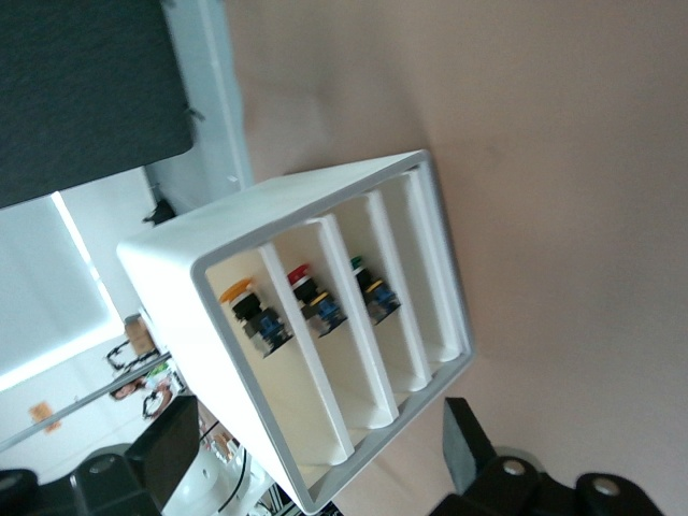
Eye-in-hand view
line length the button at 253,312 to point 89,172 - 2603 millimeters
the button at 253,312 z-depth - 422 millimeters
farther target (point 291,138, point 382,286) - point 291,138
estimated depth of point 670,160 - 302 millimeters
